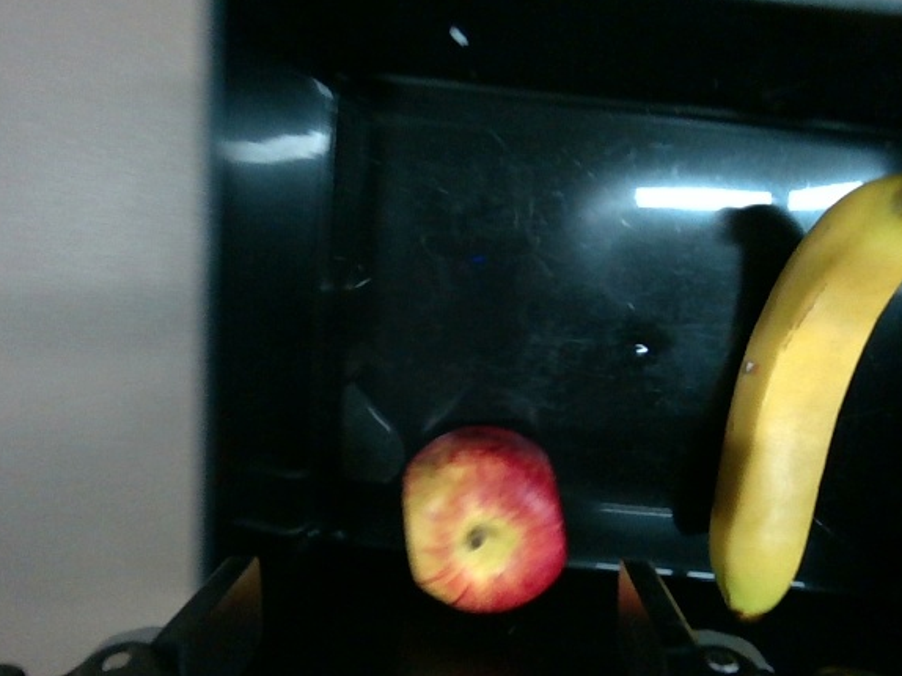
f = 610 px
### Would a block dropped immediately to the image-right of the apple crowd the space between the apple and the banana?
yes

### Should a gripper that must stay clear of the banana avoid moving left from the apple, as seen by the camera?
no

